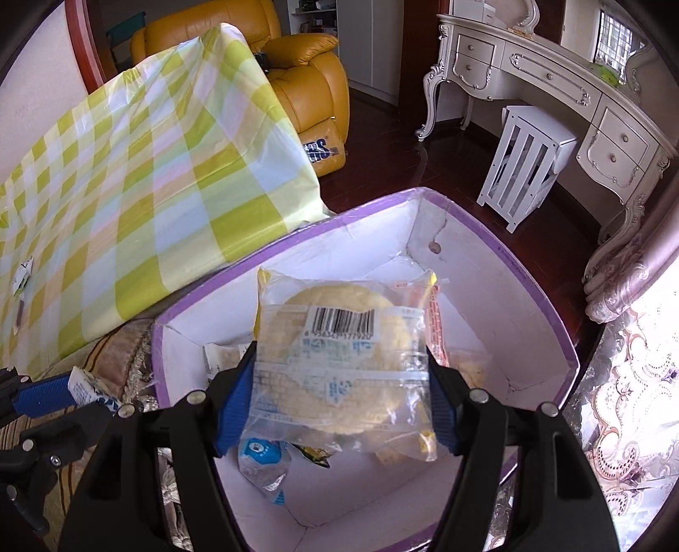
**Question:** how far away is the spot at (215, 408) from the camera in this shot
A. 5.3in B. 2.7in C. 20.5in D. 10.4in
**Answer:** B

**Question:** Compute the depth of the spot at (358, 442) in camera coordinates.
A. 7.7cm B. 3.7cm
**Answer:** A

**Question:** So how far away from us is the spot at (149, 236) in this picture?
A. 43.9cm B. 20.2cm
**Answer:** B

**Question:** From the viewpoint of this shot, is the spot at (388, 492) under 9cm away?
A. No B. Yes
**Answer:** A

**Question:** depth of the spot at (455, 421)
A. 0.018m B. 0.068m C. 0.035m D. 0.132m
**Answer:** B

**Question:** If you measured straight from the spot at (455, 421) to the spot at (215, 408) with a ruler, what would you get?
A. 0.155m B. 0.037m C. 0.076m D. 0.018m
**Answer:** C

